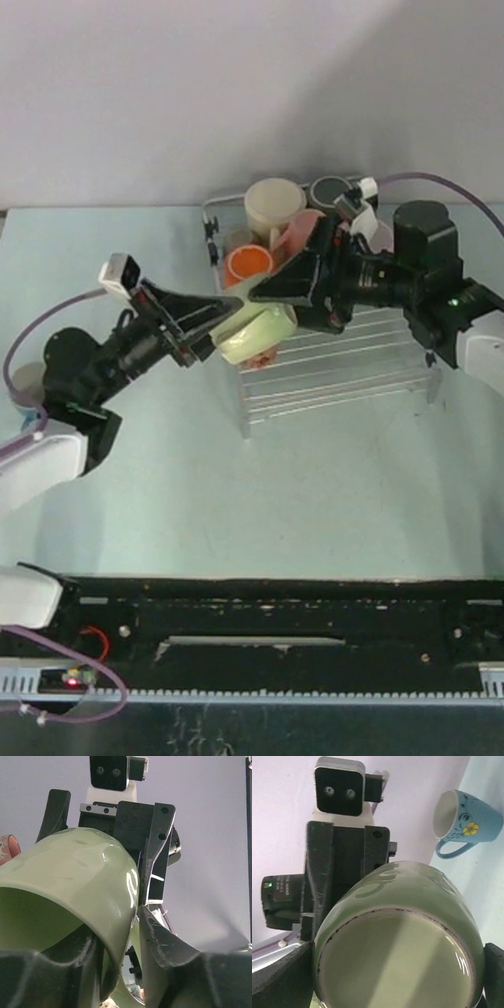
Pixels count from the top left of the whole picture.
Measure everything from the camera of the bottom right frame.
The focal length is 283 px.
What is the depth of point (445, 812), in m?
0.48
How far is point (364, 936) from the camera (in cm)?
11.6
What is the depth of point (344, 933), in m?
0.12
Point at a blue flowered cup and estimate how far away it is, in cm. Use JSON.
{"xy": [466, 819], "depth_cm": 44.2}
